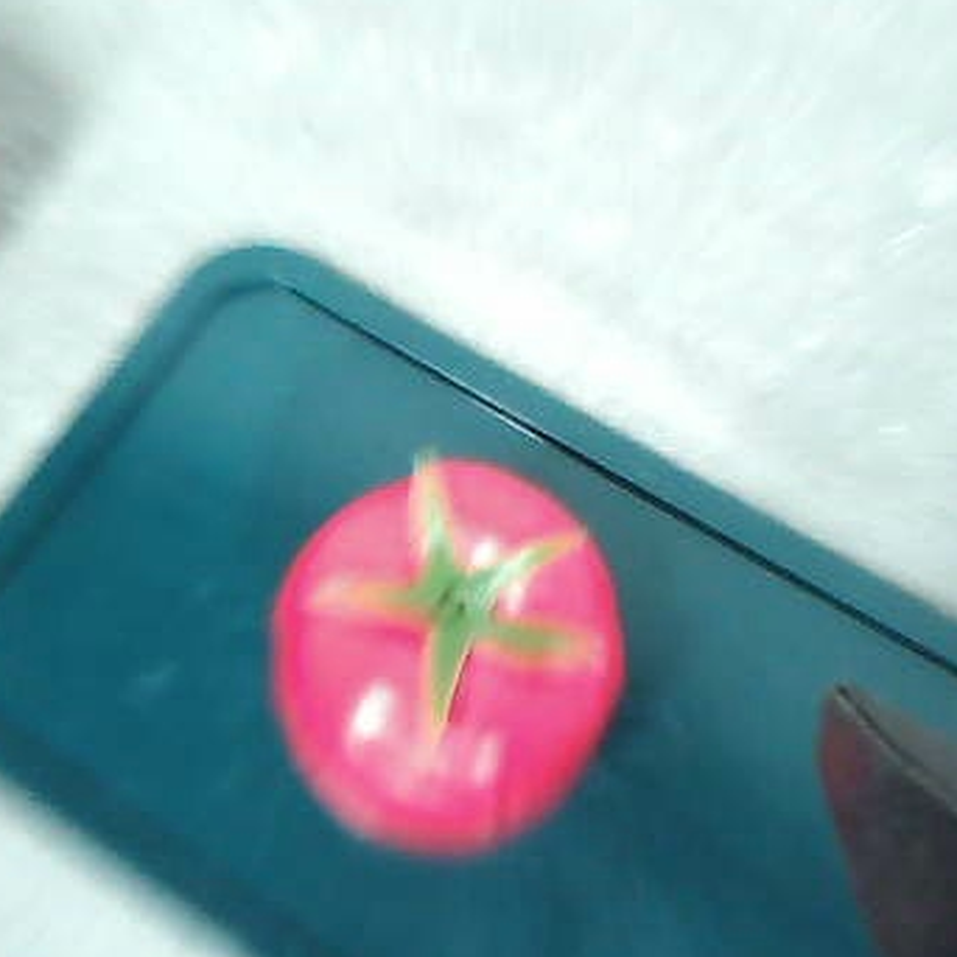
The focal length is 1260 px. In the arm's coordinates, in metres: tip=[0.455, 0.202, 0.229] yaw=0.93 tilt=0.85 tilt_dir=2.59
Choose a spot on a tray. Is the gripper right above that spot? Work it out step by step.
Tray: at (664, 947)
Spot straight below the gripper: (463, 934)
Gap right in the picture: about 0.045 m
Gap up in the picture: about -0.002 m
Picture right, in the arm's axes = (cos(yaw), sin(yaw)) = (cos(0.93), sin(0.93)) = (0.598, 0.802)
Picture up, in the arm's axes = (-sin(yaw), cos(yaw)) = (-0.802, 0.598)
Move = gap right * picture right + gap up * picture up = 0.045 * (0.598, 0.802) + (-0.002) * (-0.802, 0.598) = (0.029, 0.035) m
New position = tip + move = (0.455, 0.202) + (0.029, 0.035) = (0.484, 0.237) m
Length of the move = sqrt(0.029^2 + 0.035^2) = 0.045 m
Lined up (within 0.02 m)? 0.045 >= 0.02, so no
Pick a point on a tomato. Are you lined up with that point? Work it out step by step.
Tomato: at (449, 667)
Spot straight below the gripper: (463, 934)
Gap right in the picture: about 0.001 m
Gap up in the picture: about 0.042 m
Picture right, in the arm's axes = (cos(yaw), sin(yaw)) = (cos(0.93), sin(0.93)) = (0.598, 0.802)
Picture up, in the arm's axes = (-sin(yaw), cos(yaw)) = (-0.802, 0.598)
Move = gap right * picture right + gap up * picture up = 0.001 * (0.598, 0.802) + 0.042 * (-0.802, 0.598) = (-0.033, 0.026) m
New position = tip + move = (0.455, 0.202) + (-0.033, 0.026) = (0.422, 0.228) m
Length of the move = sqrt((-0.033)^2 + 0.026^2) = 0.042 m
Lined up (within 0.02 m)? 0.042 >= 0.02, so no
